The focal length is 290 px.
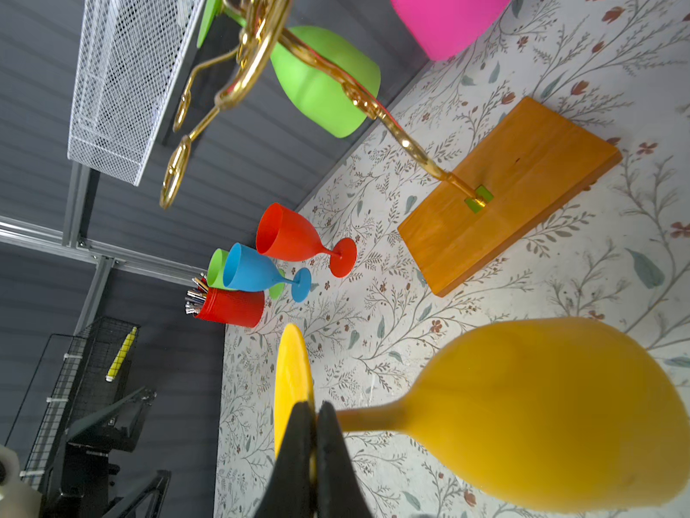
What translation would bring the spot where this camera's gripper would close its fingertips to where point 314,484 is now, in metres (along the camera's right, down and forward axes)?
(0.004, 0.004, -0.022)

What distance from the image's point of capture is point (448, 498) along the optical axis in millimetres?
333

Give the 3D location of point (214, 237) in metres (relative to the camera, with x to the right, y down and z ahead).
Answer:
(-0.398, -0.062, 0.840)

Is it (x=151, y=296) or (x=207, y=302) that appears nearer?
(x=207, y=302)

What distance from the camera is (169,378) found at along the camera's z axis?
0.77 meters

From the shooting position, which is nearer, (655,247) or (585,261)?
(655,247)

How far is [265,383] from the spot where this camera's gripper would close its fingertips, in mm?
629

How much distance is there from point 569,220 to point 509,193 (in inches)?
2.35

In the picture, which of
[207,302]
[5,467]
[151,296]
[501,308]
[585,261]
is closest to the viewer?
[5,467]

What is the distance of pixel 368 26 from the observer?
48.5 cm

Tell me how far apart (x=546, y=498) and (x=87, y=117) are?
587 mm

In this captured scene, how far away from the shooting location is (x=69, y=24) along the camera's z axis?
0.39 metres

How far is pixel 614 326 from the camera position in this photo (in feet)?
0.90

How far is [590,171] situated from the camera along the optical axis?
29.6 centimetres

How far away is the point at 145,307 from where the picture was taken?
810mm

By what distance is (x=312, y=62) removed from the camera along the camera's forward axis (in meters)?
0.21

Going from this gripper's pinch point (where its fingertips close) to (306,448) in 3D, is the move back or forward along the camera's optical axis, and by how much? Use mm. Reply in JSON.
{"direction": "back", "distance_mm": 22}

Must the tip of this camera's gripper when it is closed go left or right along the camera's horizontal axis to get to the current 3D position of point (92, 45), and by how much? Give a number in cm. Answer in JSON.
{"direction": "left", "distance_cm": 29.7}

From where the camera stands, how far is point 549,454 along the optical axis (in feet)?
0.40

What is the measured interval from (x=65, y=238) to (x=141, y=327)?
0.969 ft

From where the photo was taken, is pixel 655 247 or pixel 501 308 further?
pixel 501 308

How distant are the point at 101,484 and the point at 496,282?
0.45m

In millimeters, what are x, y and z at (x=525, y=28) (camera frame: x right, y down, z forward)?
(235, -284, 404)

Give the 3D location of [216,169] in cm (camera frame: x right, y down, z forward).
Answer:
(-30.6, -19.7, 65.0)

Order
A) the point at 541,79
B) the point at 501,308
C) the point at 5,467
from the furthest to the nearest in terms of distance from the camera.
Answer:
the point at 541,79 → the point at 501,308 → the point at 5,467

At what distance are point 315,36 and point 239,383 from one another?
2.437ft

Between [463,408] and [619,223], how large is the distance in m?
0.27
